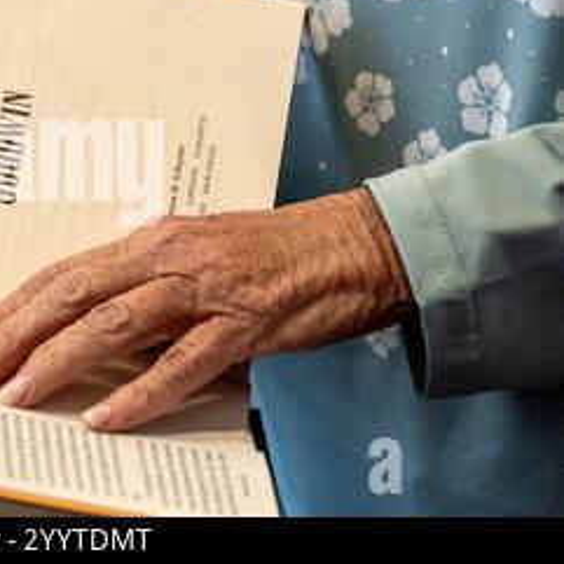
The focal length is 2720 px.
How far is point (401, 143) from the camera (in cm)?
100.1
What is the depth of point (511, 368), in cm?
92.0
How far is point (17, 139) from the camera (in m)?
0.942
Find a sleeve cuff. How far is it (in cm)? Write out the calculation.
Location: (431, 286)
Opposite edges: (403, 169), (457, 394)
Apparent span = sqrt((457 - 403)^2 + (394 - 169)^2) = 231 px
Real span ≈ 7.7 cm
Distance from the camera = focal length * real span / apparent span = 2720 * 7.7 / 231 = 90.7 cm
